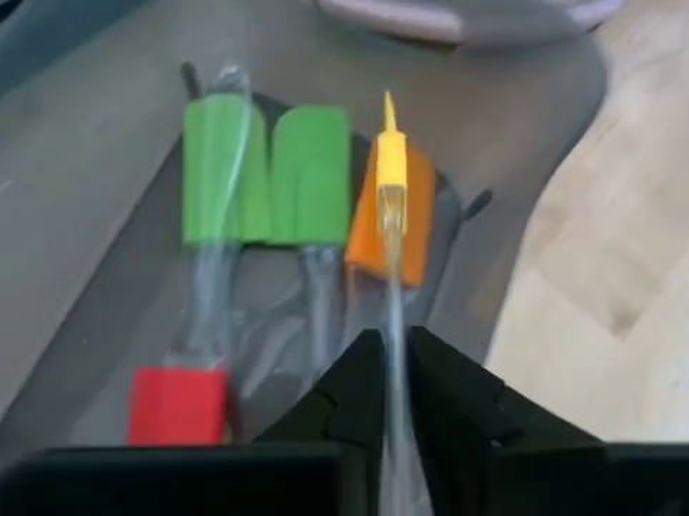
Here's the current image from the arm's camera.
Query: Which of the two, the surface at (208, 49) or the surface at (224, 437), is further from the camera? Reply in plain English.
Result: The surface at (208, 49).
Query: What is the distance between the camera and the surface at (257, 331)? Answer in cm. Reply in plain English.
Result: Roughly 16.9 centimeters.
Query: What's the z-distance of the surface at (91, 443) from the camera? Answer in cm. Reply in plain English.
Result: Estimated at 15.0 centimeters.
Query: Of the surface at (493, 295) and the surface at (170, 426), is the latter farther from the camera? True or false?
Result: false
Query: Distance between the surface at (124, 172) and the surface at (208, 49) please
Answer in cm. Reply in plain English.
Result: About 6.9 centimeters apart.
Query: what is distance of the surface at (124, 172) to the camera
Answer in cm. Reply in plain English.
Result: Depth: 18.4 centimeters.
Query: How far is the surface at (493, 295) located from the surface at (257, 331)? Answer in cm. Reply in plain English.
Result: About 9.2 centimeters.
